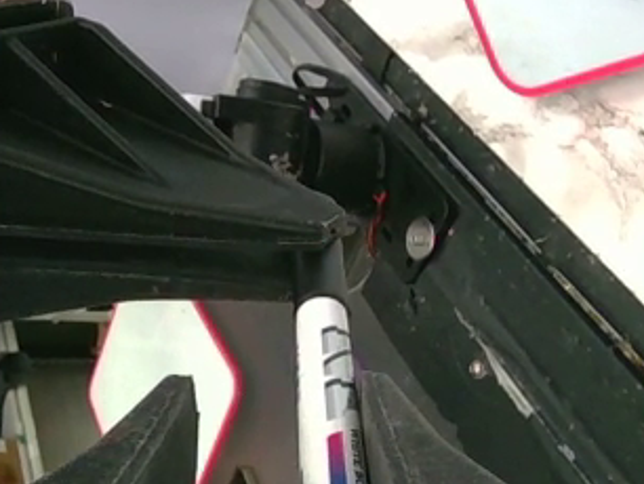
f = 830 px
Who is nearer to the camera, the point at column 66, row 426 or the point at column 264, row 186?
point at column 264, row 186
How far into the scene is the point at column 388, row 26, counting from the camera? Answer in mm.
632
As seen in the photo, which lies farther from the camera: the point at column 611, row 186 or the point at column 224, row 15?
point at column 224, row 15
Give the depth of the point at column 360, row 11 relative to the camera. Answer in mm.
662
